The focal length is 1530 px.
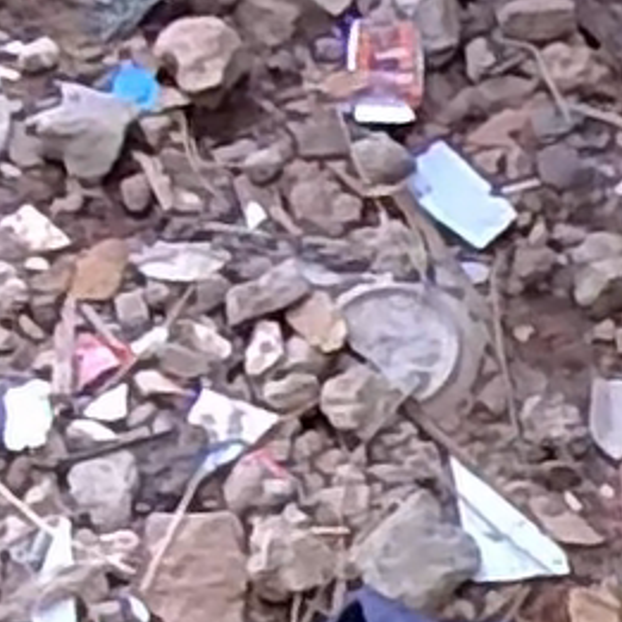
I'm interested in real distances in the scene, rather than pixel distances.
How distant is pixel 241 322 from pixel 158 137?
0.220 metres

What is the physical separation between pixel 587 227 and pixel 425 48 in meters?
0.249

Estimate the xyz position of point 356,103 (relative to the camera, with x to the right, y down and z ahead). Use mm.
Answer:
(40, -185, 1407)

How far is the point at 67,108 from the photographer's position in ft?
4.604

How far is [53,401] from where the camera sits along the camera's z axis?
1.234 m

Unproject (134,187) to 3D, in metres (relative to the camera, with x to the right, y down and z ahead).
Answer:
(-0.156, -0.109, 1.371)

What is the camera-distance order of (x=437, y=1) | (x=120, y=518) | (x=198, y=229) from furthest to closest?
(x=437, y=1)
(x=198, y=229)
(x=120, y=518)

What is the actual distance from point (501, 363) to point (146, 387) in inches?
11.46

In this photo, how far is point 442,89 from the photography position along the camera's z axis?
4.780 feet

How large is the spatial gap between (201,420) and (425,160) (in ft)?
1.091

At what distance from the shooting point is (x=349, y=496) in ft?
3.878

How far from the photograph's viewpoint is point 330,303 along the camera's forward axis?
4.188ft

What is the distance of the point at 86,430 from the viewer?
1.210 metres

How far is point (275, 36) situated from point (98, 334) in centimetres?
37.0

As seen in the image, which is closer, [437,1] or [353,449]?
[353,449]

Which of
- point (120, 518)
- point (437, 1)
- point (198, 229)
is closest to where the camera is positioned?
point (120, 518)

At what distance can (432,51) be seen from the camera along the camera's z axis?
1467 millimetres

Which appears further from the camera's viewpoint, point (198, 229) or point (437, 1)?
point (437, 1)

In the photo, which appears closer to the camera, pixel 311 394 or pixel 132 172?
pixel 311 394

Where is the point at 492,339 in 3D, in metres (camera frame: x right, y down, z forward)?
(0.150, 0.024, 1.279)

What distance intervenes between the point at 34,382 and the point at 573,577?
17.95 inches

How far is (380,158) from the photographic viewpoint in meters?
1.374

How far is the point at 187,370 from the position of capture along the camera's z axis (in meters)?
1.247
